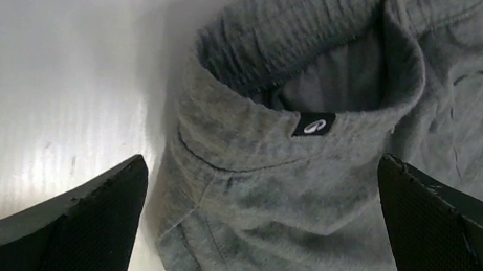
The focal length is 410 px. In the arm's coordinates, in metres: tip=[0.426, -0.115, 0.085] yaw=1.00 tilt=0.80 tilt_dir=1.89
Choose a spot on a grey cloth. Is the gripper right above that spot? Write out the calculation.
Grey cloth: pixel (269, 226)
Spot straight below the gripper: (209, 130)
Error right in the picture ≈ 0.049 m
Error up in the picture ≈ -0.080 m
Picture right, in the arm's axes = (cos(yaw), sin(yaw)) = (cos(1.00), sin(1.00)) = (0.540, 0.841)
Picture up, in the arm's axes = (-sin(yaw), cos(yaw)) = (-0.841, 0.540)
Move = error right × picture right + error up × picture up = 0.049 × (0.540, 0.841) + (-0.080) × (-0.841, 0.540) = (0.094, -0.002) m
Goal = tip + move = (0.426, -0.115) + (0.094, -0.002) = (0.520, -0.117) m
Length of the move = √(0.094² + (-0.002)²) = 0.094 m
Lined up (within 0.02 m)? 0.094 ≥ 0.02, so no
